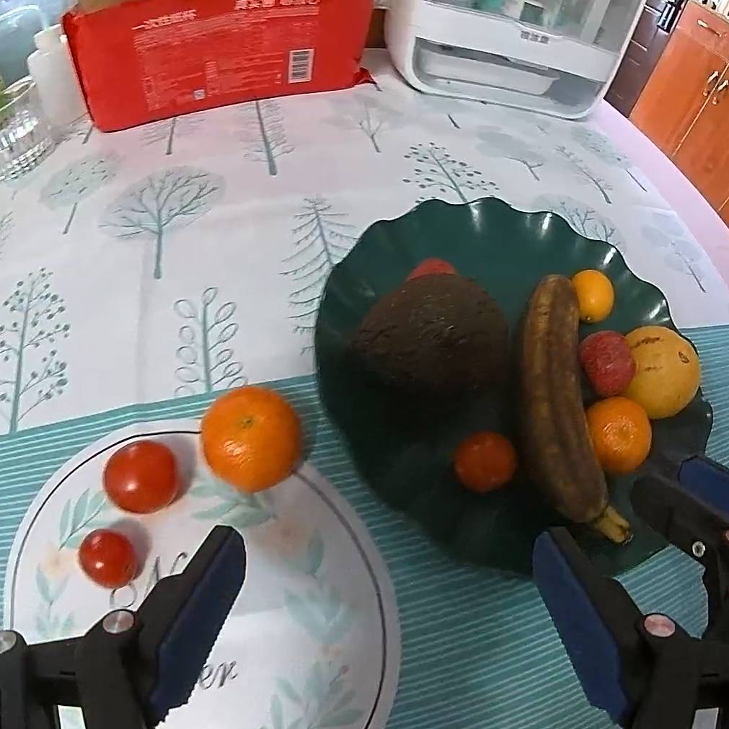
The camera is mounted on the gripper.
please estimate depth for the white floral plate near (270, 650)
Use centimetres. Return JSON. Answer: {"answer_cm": 16.9}
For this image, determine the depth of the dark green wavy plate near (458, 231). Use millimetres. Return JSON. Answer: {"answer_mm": 262}
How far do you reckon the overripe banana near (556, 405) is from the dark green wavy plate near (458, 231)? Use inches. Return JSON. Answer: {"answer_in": 5.4}
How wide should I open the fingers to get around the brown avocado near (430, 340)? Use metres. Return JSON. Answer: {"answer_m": 0.065}
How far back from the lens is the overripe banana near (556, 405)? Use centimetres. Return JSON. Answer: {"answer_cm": 19.1}
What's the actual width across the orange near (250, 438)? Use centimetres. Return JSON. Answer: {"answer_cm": 4.4}
